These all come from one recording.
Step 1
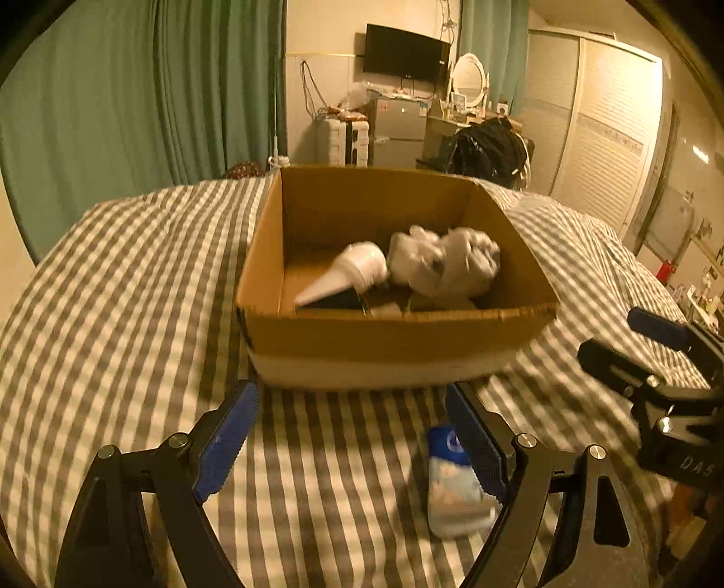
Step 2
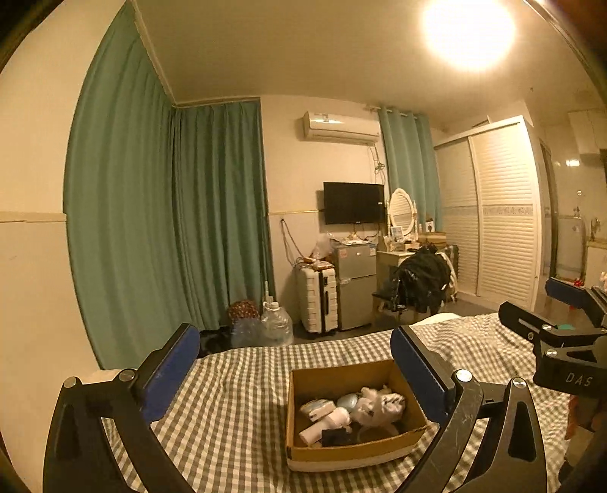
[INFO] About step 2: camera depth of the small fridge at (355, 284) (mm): 2071
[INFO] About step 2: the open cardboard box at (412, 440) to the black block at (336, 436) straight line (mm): 129
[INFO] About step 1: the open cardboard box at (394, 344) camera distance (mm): 154
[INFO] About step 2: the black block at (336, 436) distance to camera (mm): 306
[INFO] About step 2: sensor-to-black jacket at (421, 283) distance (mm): 1362
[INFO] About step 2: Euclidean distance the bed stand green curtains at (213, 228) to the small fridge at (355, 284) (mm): 1466
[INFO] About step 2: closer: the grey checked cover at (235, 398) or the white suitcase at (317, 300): grey checked cover
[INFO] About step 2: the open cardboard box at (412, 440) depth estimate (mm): 240
